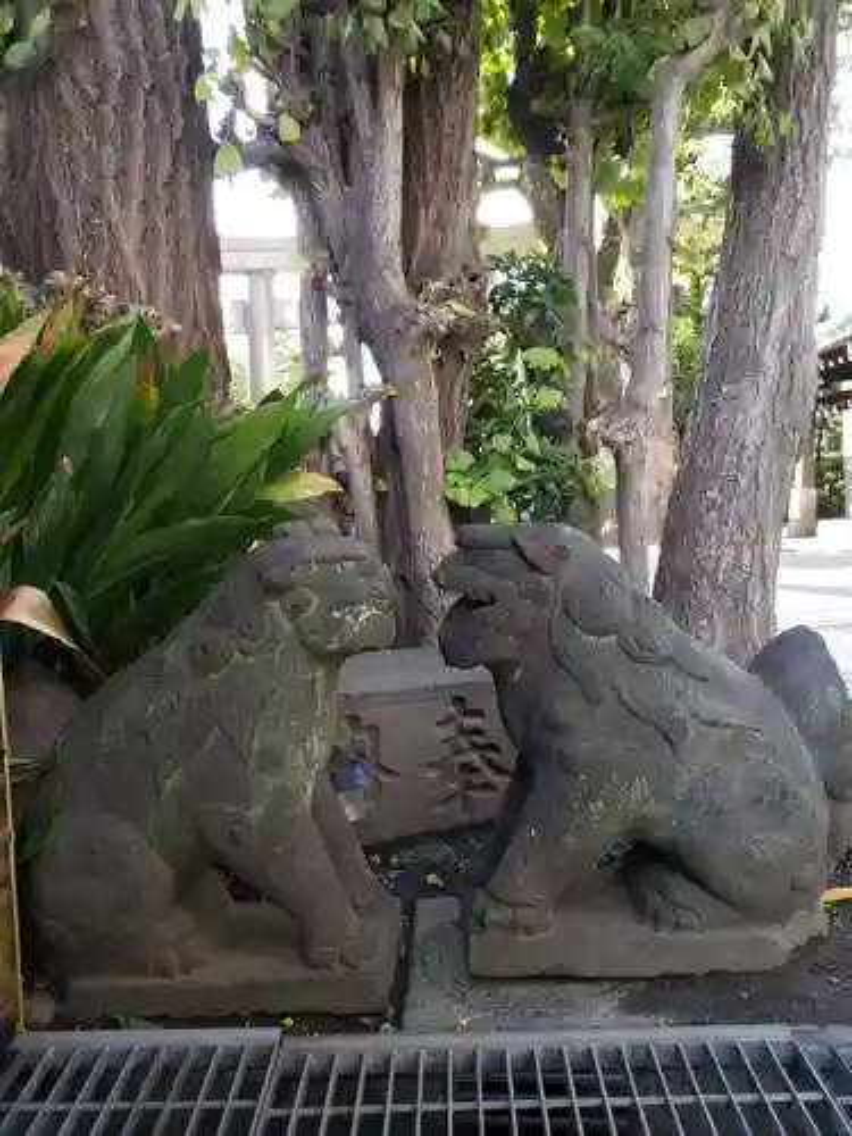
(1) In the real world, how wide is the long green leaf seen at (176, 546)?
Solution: Around 0.07 m.
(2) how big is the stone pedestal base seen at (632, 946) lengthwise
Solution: Around 0.51 m.
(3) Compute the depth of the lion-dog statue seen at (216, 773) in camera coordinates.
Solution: Around 2.28 m.
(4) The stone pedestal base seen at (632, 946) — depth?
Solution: Around 2.34 m.
